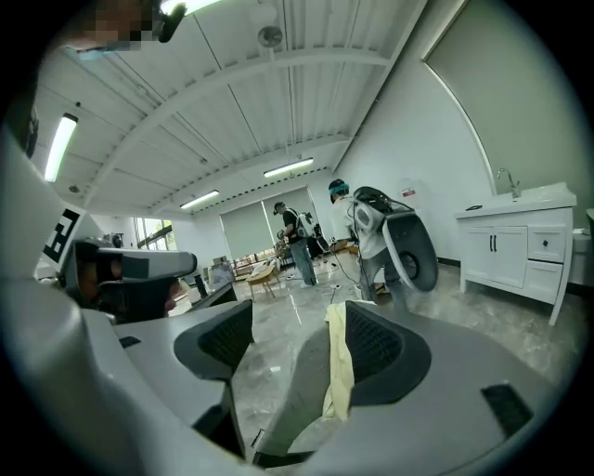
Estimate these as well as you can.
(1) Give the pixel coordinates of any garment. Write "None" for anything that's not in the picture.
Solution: (339, 363)
